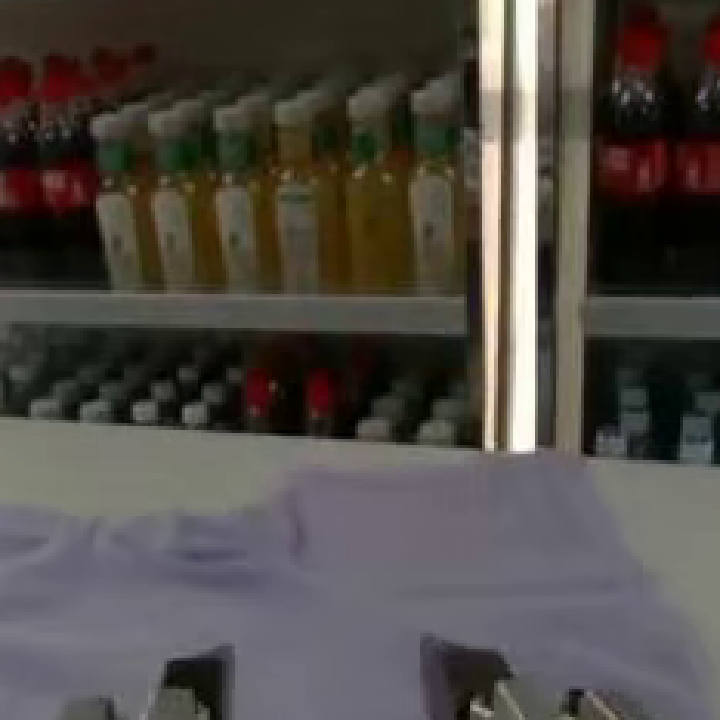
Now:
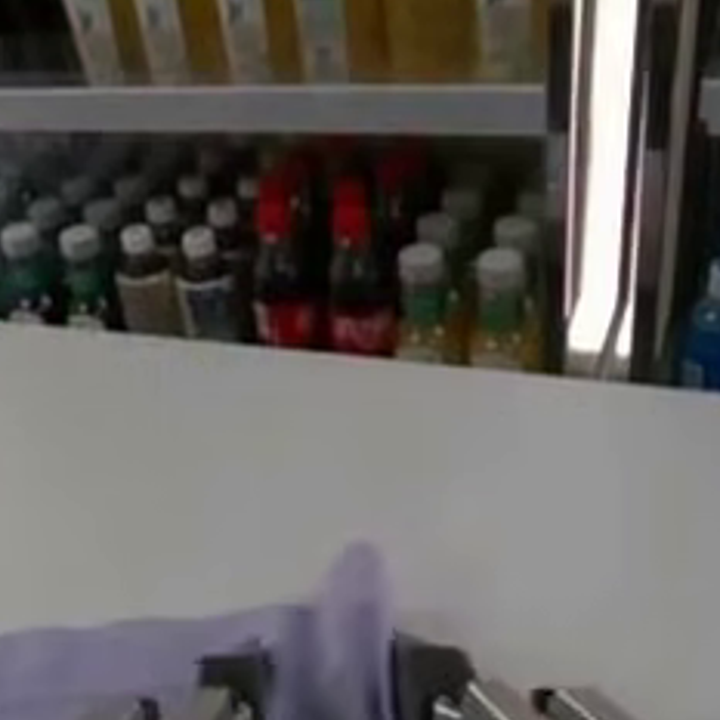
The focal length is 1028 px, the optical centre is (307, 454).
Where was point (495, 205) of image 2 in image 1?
[433, 391]
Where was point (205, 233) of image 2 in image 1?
[200, 407]
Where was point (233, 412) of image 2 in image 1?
[262, 464]
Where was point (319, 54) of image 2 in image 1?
[298, 273]
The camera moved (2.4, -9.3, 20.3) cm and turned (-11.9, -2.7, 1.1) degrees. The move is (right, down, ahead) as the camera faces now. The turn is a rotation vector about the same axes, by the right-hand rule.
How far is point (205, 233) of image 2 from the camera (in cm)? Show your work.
Match in image 1: (200, 407)
Lens distortion: small
With the camera's turn undone = (200, 407) rotated by (11.9, 2.7, -1.1) degrees = (243, 190)
Shift in y = 190 - 233 = -43 px
Pixels from centre = 190 - 454 = -264 px
Depth = (focal length * move down - pixels from centre * move ahead) / shift = (1028 * (-9.3) - (-264) * 20.3) / (-43) = (-9560.4 - (-5359.2)) / (-43) = -4201.2 / (-43) = 97.7 cm
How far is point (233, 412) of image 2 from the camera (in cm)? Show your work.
Match in image 1: (262, 464)
Lens distortion: small
With the camera's turn undone = (262, 464) rotated by (11.9, 2.7, -1.1) degrees = (308, 248)
Shift in y = 248 - 412 = -164 px
Pixels from centre = 248 - 454 = -206 px
Depth = (focal length * move down - pixels from centre * move ahead) / shift = (1028 * (-9.3) - (-206) * 20.3) / (-164) = (-9560.4 - (-4181.8)) / (-164) = -5378.6 / (-164) = 32.8 cm
